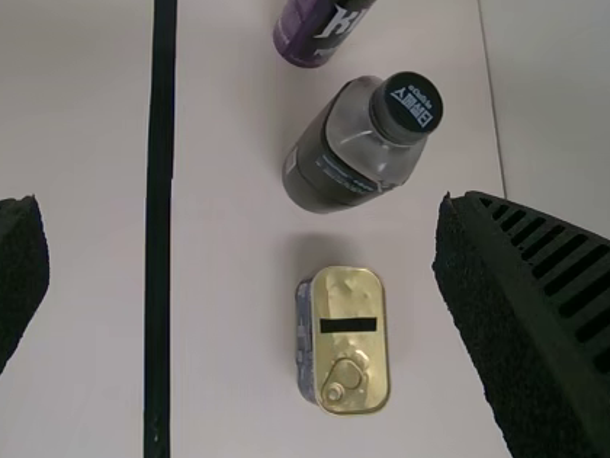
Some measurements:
the SPAM tin @ (342, 342) width estimate = 6.5 cm
est. length of the SPAM tin @ (342, 342) = 10.0 cm
depth at the SPAM tin @ (342, 342) = 39.8 cm
depth at the bottle @ (342, 153) = 35.5 cm
